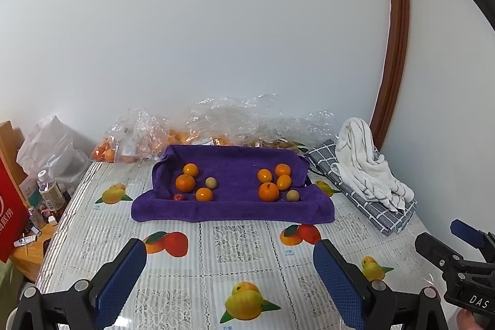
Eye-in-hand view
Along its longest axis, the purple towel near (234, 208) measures 342 mm.
